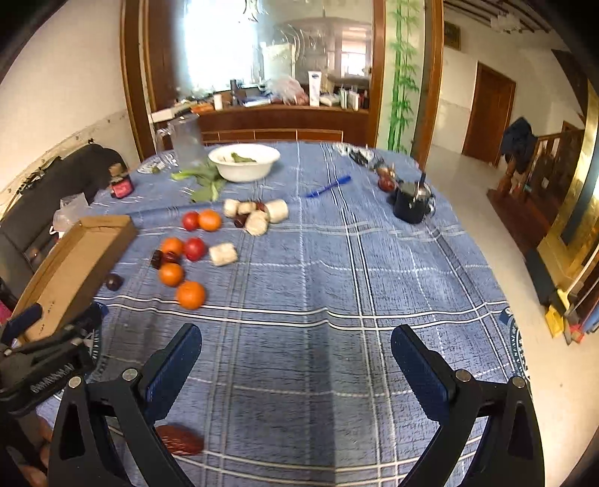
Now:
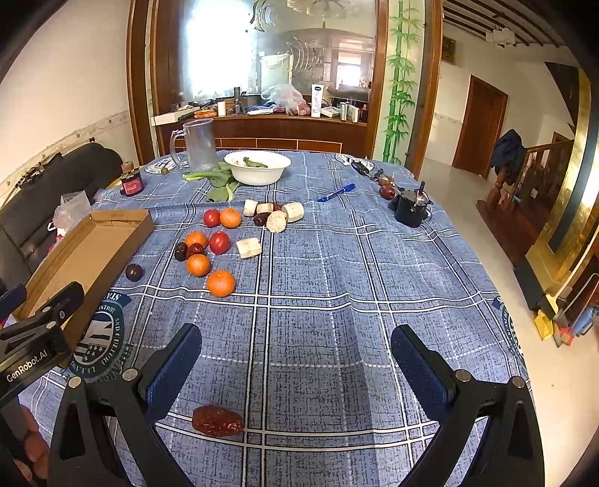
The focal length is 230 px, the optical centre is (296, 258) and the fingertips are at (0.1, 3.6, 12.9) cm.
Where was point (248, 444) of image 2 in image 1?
[207, 466]
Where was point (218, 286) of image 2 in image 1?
[187, 298]
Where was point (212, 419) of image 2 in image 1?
[174, 438]
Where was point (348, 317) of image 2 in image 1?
[323, 338]
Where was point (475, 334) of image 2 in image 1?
[476, 357]
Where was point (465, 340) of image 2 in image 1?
[464, 364]
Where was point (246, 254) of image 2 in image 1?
[220, 261]
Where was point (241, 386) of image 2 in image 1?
[203, 407]
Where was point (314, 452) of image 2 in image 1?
[272, 482]
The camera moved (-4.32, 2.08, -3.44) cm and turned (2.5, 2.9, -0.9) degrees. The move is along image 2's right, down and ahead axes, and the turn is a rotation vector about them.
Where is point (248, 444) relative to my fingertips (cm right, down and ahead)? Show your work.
In image 1: (207, 466)
Lens distortion: too large to triangulate
Depth by eye ≈ 14.6 cm
Right of the camera ≈ -4.0 cm
Down from the camera ≈ 15.9 cm
From the fingertips = (right, down, depth) - fingertips = (-4.0, 15.9, 14.6) - (0.1, 3.6, 12.9) = (-4.1, 12.3, 1.7) cm
Is that point where the fingertips would close? no
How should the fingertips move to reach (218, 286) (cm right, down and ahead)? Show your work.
In image 1: (187, 298)
Lens distortion: too large to triangulate
Depth by eye ≈ 25.9 cm
Right of the camera ≈ -9.1 cm
Down from the camera ≈ 3.4 cm
From the fingertips = (right, down, depth) - fingertips = (-9.1, 3.4, 25.9) - (0.1, 3.6, 12.9) = (-9.2, -0.2, 13.0) cm
Is that point where the fingertips would close? no
